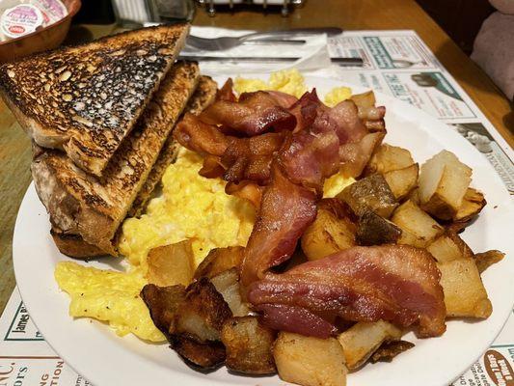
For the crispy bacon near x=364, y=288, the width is 0.034 m.
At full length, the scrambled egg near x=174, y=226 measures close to 0.195 m.
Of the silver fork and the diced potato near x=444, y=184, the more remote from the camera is the silver fork.
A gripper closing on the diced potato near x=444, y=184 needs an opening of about 0.026 m.
